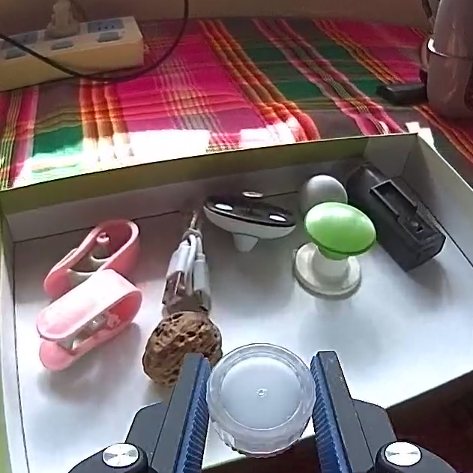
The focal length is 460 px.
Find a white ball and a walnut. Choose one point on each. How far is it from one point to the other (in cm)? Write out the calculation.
White ball: at (318, 190), depth ≈ 23.6 cm
Walnut: at (184, 333), depth ≈ 16.2 cm
Offset in the image plane ≈ 8.3 cm
Depth offset = 23.6 - 16.2 = 7.4 cm
Total distance = sqrt(offset in the image plane^2 + depth offset^2) = sqrt(8.3^2 + 7.4^2) = 11.1 cm
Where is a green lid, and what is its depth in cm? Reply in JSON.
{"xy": [342, 231], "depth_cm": 20.3}
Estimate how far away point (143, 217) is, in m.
0.24
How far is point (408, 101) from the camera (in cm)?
37.7
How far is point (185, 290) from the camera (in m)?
0.20
